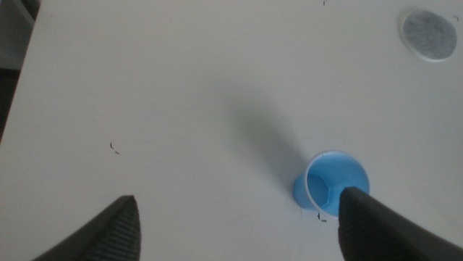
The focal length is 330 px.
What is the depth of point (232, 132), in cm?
41.4
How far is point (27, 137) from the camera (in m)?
0.376
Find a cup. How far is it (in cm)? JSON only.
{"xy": [331, 181], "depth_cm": 39.2}
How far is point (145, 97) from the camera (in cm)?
41.1
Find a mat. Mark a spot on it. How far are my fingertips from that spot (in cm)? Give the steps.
Where the fingertips would meet: at (242, 216), depth: about 11.9 cm
Mat: at (429, 33), depth: about 51.4 cm
Ahead = object depth - fingertip depth = 51.4 - 11.9 = 39.5 cm
Right of the fingertips: about 30.6 cm
Down from the fingertips: about -18.3 cm
Straight-line distance = sqrt(ahead^2 + right^2 + down^2) = sqrt(39.5^2 + 30.6^2 + (-18.3)^2) = 53.2 cm
